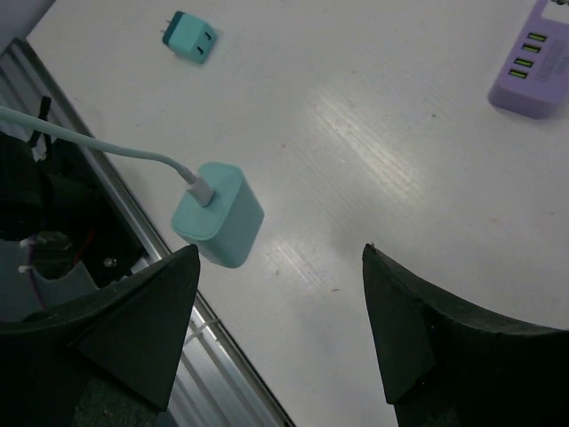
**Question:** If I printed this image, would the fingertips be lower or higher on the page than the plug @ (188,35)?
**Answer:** In the image, the fingertips appear lower than the plug @ (188,35).

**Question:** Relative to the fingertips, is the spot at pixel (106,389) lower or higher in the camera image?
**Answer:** The spot at pixel (106,389) is lower in the camera image.

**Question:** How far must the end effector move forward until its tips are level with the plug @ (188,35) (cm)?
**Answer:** Looks like 30.8 cm.

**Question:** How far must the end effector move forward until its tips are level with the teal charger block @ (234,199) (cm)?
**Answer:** Looks like 3.6 cm.

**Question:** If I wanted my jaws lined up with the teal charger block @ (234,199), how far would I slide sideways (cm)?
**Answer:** 2.4 cm to the left, roughly.

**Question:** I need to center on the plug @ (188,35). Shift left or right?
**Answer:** Pretty sure it's left.

